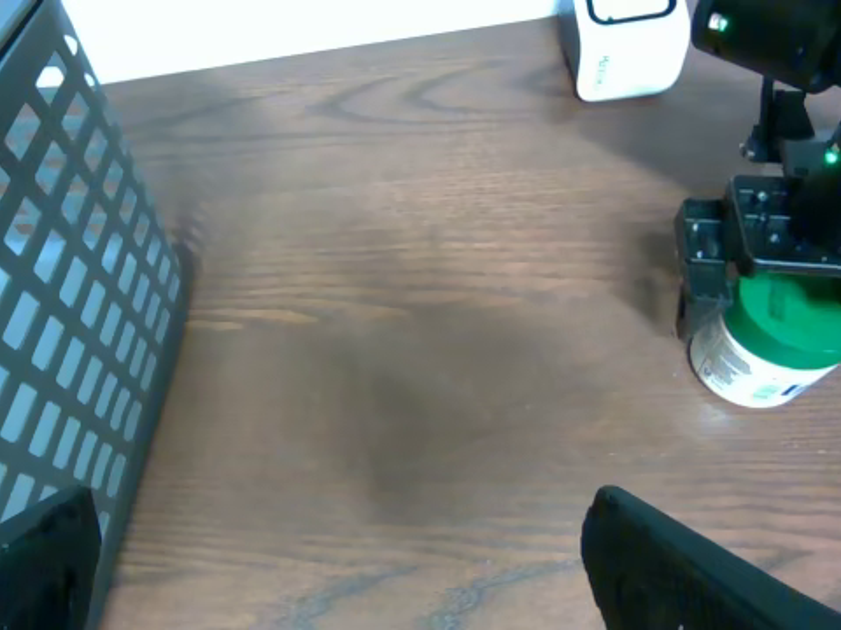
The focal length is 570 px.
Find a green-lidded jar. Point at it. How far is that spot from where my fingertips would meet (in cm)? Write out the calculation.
Where the fingertips would meet: pixel (330, 516), depth ≈ 9.5 cm
Green-lidded jar: pixel (785, 333), depth ≈ 29.4 cm
Forward = object depth - fingertip depth = 29.4 - 9.5 = 19.9 cm
Right of the fingertips ≈ 23.6 cm
Down from the fingertips ≈ -2.4 cm
Straight-line distance = √(forward² + right² + down²) = √(19.9² + 23.6² + (-2.4)²) = 31.0 cm
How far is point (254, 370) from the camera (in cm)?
43.9
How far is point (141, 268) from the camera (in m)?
0.37
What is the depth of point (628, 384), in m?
0.39
